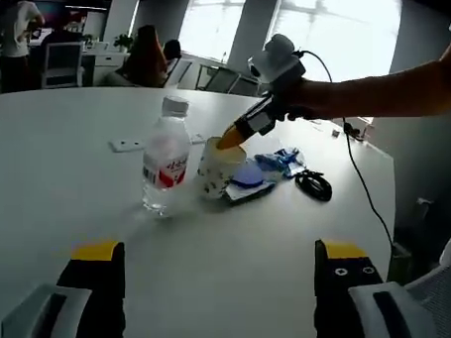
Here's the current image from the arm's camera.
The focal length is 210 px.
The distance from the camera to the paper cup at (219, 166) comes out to thirty centimetres.
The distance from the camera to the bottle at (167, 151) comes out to twenty-five centimetres.
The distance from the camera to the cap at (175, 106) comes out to twenty-four centimetres.
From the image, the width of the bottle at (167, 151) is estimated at six centimetres.
